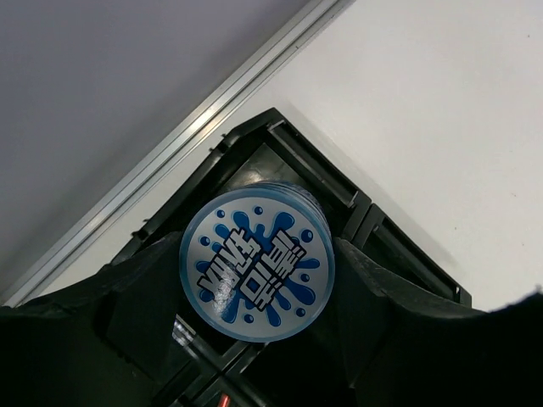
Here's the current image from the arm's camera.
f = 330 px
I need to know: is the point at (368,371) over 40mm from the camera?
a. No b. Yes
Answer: b.
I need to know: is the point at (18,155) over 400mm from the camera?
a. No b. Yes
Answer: a.
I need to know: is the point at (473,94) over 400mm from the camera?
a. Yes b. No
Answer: b.
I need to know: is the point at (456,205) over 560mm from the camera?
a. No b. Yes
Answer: a.
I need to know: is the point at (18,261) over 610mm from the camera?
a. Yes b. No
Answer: b.
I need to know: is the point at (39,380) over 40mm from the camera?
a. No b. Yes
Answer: b.
